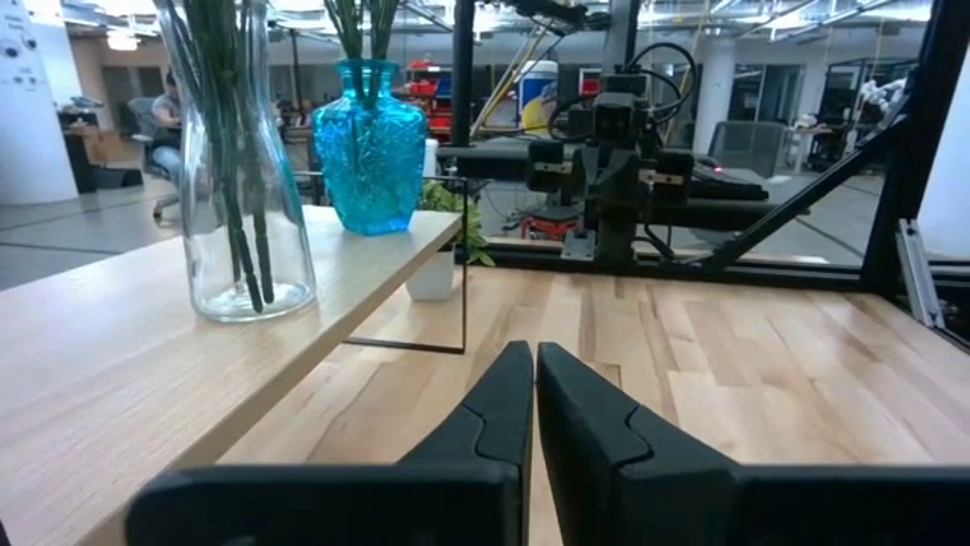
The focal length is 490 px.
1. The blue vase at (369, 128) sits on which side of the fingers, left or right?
left
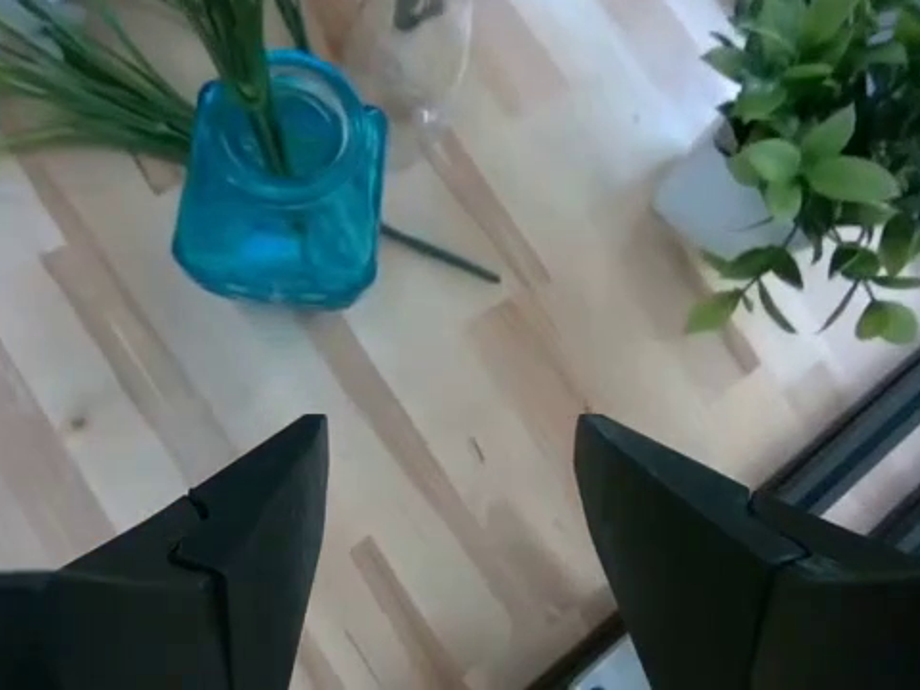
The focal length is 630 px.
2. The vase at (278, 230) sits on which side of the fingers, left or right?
left
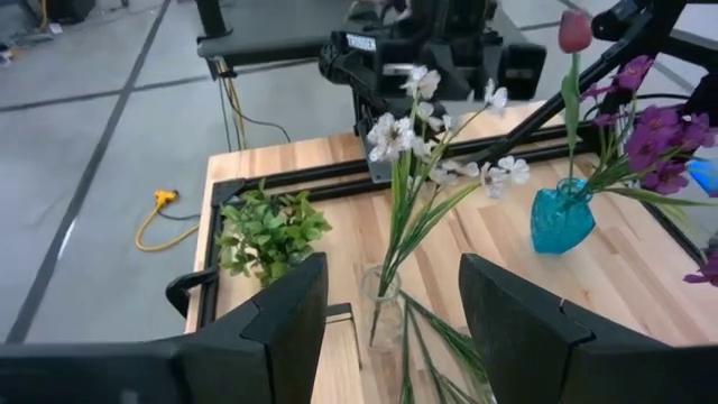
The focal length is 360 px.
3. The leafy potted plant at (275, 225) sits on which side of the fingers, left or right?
left
